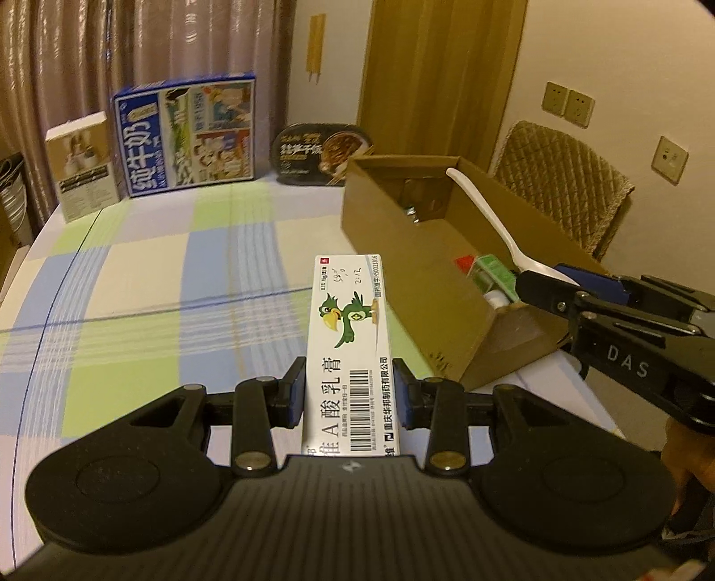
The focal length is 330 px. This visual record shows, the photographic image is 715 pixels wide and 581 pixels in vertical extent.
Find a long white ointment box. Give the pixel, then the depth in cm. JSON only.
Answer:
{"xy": [351, 340], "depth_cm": 15.0}

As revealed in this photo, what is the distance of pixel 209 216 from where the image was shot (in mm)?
543

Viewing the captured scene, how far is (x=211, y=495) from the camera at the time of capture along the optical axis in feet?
0.155

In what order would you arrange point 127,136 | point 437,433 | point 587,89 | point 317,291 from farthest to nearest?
point 587,89 > point 127,136 > point 317,291 > point 437,433

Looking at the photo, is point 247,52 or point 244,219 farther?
point 247,52

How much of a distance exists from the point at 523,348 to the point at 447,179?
34.6 centimetres

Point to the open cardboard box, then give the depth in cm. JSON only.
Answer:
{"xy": [402, 250], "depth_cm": 36.2}

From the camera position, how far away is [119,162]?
1.670 feet

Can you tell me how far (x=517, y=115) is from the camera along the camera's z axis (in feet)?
2.804

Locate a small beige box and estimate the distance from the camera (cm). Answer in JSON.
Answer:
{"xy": [83, 168], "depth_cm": 45.4}

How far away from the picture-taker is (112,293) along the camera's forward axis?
0.378 m

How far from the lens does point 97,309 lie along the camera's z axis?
352mm

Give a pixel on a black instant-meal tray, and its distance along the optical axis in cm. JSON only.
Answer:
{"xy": [322, 152], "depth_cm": 63.2}

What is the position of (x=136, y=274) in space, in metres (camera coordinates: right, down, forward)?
(-0.310, -0.015, 0.412)

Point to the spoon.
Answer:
(494, 220)

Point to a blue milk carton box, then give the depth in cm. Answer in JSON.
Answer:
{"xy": [186, 136], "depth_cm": 53.8}

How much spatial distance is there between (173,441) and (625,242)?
0.929 m

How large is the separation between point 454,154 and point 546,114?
0.325 metres

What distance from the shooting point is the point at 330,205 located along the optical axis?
61.2 centimetres

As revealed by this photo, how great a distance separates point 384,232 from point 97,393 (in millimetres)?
382

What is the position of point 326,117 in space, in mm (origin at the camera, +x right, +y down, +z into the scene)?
(-78, -530, 963)

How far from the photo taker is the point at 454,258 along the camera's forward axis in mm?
524

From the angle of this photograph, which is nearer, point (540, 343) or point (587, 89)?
point (540, 343)
